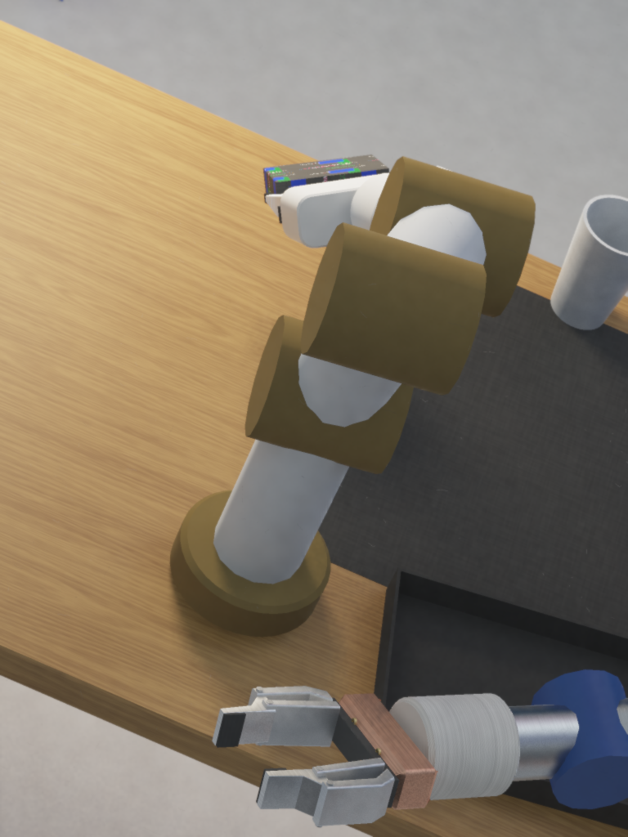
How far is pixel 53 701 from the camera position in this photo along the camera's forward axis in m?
2.81

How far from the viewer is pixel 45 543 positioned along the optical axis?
198.9cm

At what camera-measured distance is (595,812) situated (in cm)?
197.1

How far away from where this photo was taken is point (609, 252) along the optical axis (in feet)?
7.36

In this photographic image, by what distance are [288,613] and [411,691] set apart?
4.19 inches

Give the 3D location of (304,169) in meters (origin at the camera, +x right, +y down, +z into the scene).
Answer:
(-0.007, -0.189, 2.152)

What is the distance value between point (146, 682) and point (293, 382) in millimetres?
247

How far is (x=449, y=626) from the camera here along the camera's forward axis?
6.730 ft

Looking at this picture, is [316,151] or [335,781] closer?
[335,781]

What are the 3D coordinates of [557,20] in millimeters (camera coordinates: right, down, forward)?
(329, -540, 3833)

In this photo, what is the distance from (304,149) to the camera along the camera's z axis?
3490 mm

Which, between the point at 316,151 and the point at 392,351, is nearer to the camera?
the point at 392,351

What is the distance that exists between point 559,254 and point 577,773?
1.79 meters

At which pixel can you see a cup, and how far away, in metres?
(594, 265), 2.259 metres

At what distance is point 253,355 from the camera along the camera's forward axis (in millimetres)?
2177

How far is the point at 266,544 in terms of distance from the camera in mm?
1949

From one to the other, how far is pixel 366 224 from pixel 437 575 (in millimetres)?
281

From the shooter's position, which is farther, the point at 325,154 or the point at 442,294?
the point at 325,154
